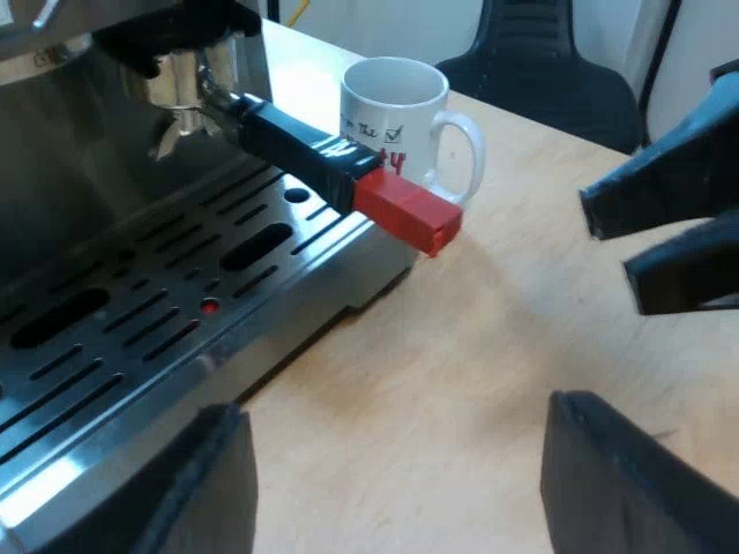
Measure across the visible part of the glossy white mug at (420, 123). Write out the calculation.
Actual span ≈ 12.4 cm
Edges: (343, 77), (484, 161)
Apparent span = √((484 - 343)² + (161 - 77)²) = 164 px
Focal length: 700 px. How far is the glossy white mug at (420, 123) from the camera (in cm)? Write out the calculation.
Distance from the camera = focal length × actual span / apparent span = 700 × 12.4 / 164 = 52.9 cm
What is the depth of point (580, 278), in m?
0.513
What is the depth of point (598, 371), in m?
0.446
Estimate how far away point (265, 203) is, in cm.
45.9
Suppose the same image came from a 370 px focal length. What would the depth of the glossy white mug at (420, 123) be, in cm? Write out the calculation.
Distance from the camera = focal length × actual span / apparent span = 370 × 12.4 / 164 = 28.0 cm
